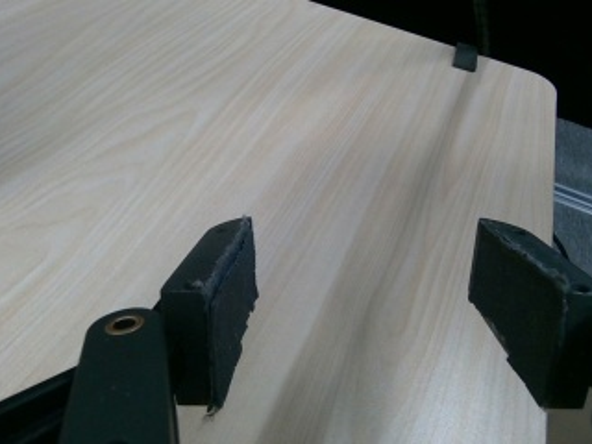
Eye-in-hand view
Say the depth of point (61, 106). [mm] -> 263 mm
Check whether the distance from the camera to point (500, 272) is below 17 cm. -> yes
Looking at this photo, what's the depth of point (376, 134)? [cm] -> 26.9 cm
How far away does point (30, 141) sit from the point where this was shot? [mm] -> 240 mm
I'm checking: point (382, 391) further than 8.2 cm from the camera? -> yes
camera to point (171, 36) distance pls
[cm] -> 32.8 cm
